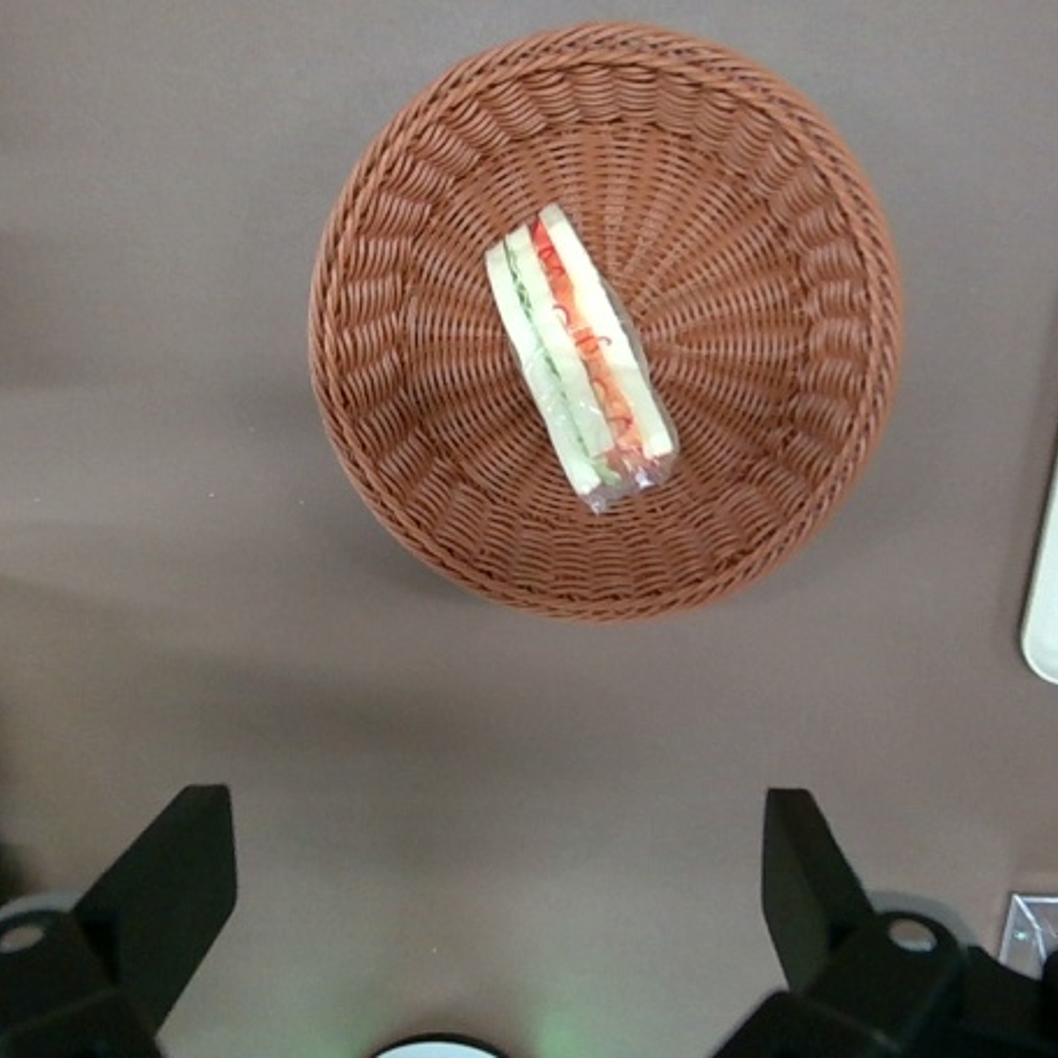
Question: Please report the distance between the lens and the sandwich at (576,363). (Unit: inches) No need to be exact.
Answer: Roughly 16 in.

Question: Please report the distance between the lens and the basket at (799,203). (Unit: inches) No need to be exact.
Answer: Roughly 18 in.

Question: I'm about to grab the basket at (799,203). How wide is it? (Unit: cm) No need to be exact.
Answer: Roughly 29 cm.

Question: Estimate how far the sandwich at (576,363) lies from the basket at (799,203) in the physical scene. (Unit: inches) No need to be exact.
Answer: Roughly 6 in.

